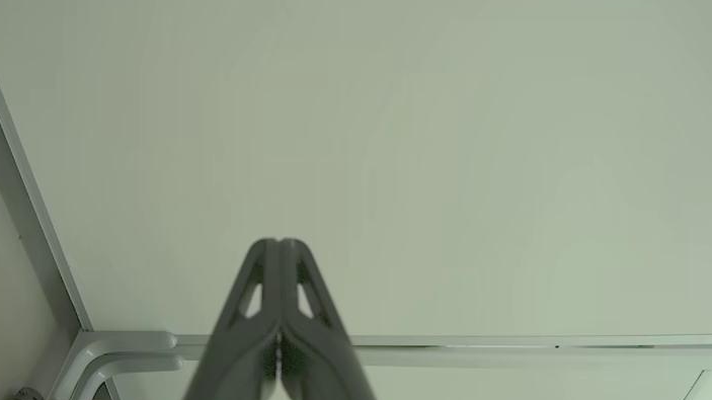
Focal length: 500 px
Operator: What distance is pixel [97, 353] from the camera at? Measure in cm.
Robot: 84.1
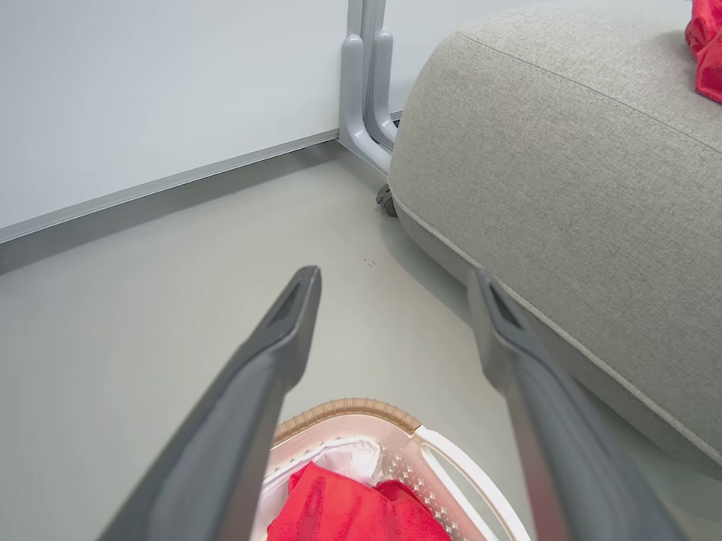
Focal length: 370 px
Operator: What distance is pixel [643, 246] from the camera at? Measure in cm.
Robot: 27.8
